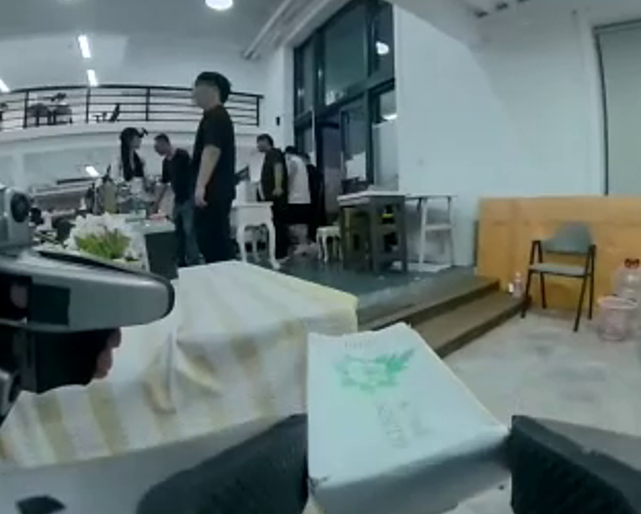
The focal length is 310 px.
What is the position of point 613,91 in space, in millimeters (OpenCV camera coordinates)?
(2332, -1461, 1661)

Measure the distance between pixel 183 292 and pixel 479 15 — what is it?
350.0 cm

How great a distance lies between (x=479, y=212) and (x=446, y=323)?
55.20 inches

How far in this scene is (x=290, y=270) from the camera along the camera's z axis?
3.447 meters

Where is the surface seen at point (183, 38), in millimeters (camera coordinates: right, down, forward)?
(-3176, -4636, 5983)

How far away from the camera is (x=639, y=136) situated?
60.88 inches

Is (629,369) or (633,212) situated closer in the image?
(629,369)

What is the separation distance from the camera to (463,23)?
7.688 ft

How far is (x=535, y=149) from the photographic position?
225.9cm

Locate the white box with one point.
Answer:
[368, 385]

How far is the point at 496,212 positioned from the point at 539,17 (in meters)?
1.957

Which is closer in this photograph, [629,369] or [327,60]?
[629,369]

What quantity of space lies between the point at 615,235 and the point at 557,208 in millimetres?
536

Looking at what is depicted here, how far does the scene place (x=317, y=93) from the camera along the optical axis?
5743mm

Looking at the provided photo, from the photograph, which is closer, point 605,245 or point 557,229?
point 605,245

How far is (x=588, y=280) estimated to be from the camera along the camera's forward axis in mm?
1826

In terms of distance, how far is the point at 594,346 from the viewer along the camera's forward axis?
4.536 ft

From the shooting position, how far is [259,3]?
548.4 cm
